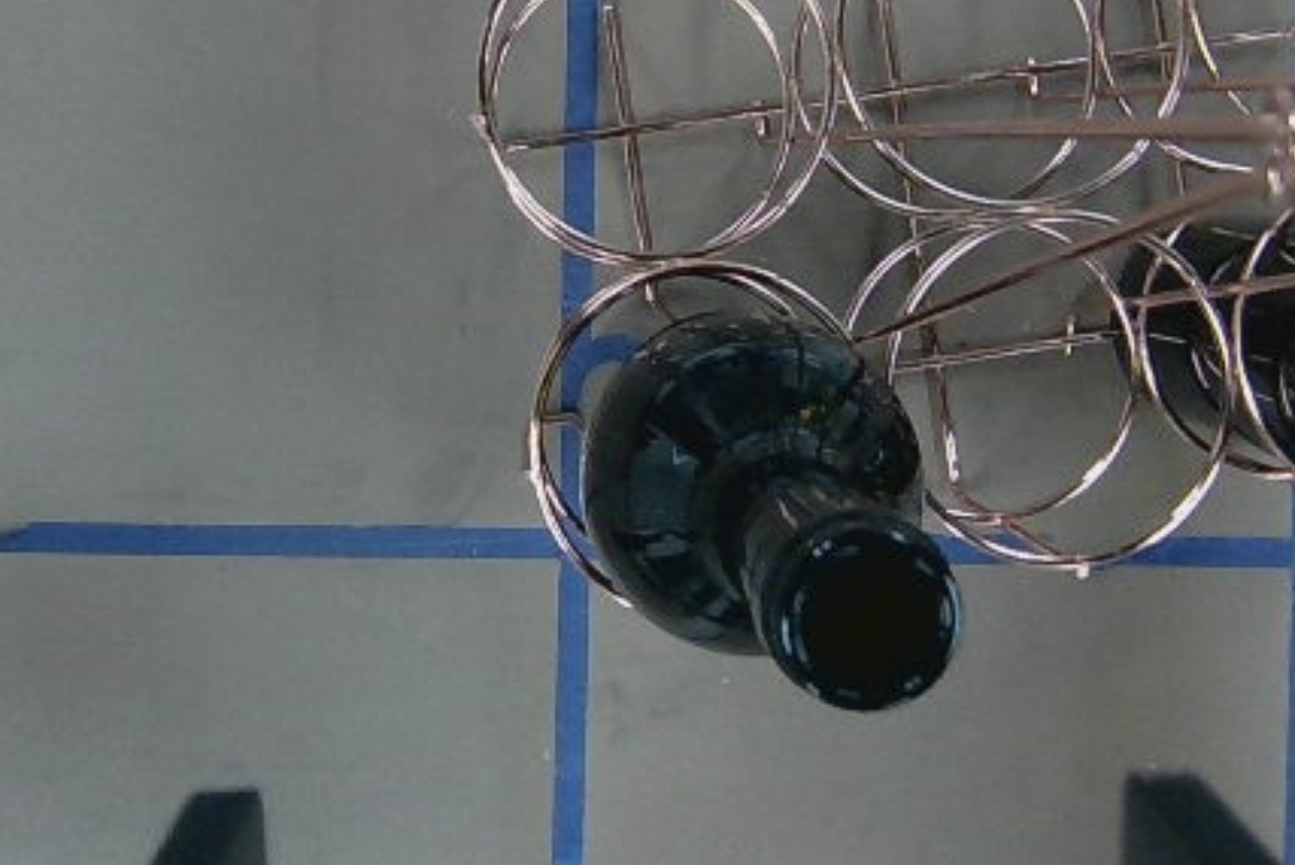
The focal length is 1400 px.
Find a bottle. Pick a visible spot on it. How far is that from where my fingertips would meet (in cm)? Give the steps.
Where the fingertips would meet: pixel (686, 813), depth ≈ 16.0 cm
Bottle: pixel (750, 468), depth ≈ 25.4 cm
Ahead = object depth - fingertip depth = 25.4 - 16.0 = 9.4 cm
Right of the fingertips ≈ 1.8 cm
Down from the fingertips ≈ -2.7 cm
Total distance = √(ahead² + right² + down²) = √(9.4² + 1.8² + (-2.7)²) = 9.9 cm
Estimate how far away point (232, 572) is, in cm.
44.6
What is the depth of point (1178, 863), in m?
0.132
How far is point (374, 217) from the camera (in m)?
0.447
